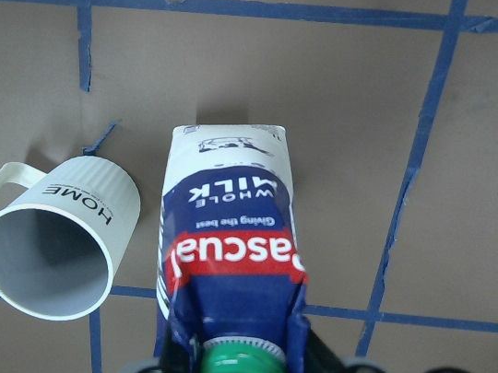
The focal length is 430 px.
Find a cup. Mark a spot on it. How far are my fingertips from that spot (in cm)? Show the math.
Where the fingertips would meet: at (237, 340), depth ≈ 16.0 cm
Cup: at (52, 248), depth ≈ 32.2 cm
Ahead = object depth − fingertip depth = 32.2 − 16.0 = 16.2 cm
Right of the fingertips ≈ -12.9 cm
Down from the fingertips ≈ -0.9 cm
Distance = √(ahead² + right² + down²) = √(16.2² + (-12.9)² + (-0.9)²) = 20.7 cm
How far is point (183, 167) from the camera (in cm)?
19.4
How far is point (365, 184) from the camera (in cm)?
32.4
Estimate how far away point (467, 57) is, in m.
0.285
